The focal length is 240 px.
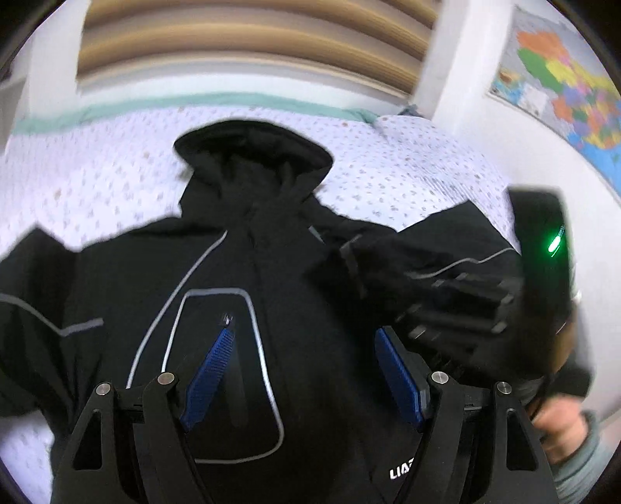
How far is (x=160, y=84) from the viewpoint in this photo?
20.54 inches

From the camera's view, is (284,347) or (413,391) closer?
(413,391)

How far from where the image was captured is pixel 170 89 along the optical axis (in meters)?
0.553

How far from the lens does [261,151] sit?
39.8cm

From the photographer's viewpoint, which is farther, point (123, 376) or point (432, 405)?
point (123, 376)

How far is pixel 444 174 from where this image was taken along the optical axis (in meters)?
0.605

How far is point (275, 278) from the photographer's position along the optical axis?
0.269 meters

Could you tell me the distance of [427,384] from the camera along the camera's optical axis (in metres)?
0.068

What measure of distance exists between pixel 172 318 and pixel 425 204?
1.920 feet

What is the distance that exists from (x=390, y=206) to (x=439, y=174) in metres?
0.280

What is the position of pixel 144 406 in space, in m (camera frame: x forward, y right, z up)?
(0.057, -0.053, -0.046)

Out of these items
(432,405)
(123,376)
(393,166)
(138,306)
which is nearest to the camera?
(432,405)

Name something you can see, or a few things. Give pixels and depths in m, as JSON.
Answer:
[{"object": "black jacket", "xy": [311, 310], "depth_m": 0.249}]

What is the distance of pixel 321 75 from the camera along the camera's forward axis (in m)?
0.675

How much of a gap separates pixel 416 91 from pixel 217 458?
1.284 meters

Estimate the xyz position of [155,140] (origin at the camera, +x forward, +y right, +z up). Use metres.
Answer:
(0.458, -0.371, 0.319)

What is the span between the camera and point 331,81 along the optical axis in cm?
70.2

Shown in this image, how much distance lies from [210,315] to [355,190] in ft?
1.380
